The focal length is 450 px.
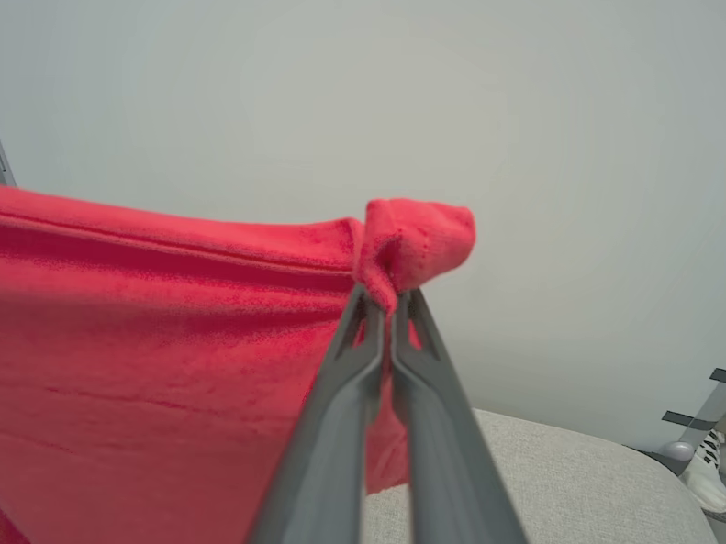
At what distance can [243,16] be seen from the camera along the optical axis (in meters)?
0.52

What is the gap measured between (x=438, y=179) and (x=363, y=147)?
0.337ft

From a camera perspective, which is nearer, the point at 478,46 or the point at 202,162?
the point at 478,46

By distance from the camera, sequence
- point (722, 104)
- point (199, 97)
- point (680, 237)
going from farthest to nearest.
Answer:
point (199, 97) > point (680, 237) > point (722, 104)

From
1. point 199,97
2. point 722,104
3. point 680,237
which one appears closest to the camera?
point 722,104

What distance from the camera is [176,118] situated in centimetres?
62.7

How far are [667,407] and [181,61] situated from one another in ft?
2.67

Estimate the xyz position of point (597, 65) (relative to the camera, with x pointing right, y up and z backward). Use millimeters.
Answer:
(232, 204, -425)

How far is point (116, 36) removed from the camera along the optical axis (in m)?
0.58

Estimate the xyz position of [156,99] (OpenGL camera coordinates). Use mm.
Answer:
(-291, 243, -621)

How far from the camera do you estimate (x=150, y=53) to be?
1.913 ft

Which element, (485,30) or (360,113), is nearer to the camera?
(485,30)

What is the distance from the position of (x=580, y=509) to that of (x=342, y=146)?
18.33 inches

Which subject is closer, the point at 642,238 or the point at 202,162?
the point at 642,238

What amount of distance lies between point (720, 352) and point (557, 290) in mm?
212

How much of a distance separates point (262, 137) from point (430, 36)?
0.26 metres

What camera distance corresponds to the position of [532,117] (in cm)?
47.2

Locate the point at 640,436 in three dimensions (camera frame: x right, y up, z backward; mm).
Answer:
(414, -245, -667)

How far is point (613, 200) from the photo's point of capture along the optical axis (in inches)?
19.34

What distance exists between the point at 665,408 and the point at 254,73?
0.72 m

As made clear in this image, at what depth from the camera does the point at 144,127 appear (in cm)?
65.4

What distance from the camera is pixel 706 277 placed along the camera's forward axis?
50.4cm

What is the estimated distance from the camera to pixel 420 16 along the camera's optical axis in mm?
452
